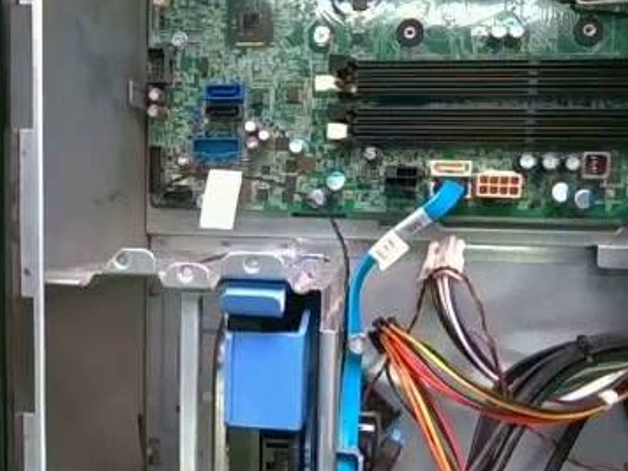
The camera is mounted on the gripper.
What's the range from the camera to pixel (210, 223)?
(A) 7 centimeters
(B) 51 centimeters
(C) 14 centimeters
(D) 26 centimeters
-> (D)
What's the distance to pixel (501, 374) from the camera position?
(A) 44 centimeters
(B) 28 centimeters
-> (B)
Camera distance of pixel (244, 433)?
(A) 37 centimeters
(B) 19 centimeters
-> (B)
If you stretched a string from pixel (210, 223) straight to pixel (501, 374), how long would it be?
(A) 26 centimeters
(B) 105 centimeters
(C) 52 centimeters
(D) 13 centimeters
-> (D)
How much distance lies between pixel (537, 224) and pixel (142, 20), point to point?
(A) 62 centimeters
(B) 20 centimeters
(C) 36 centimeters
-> (B)
